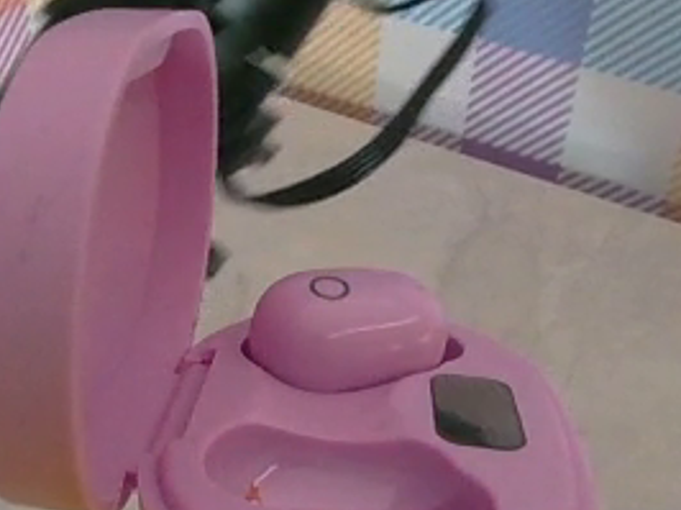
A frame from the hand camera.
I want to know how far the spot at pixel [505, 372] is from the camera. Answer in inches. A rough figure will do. 4 inches.
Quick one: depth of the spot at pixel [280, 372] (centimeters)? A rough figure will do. 10 centimeters.
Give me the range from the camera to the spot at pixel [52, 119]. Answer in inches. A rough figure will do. 3 inches.
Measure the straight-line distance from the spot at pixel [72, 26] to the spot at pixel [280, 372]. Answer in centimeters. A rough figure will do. 4 centimeters.
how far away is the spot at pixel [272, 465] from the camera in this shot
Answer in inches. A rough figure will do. 4 inches.
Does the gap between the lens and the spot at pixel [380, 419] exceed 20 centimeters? No.
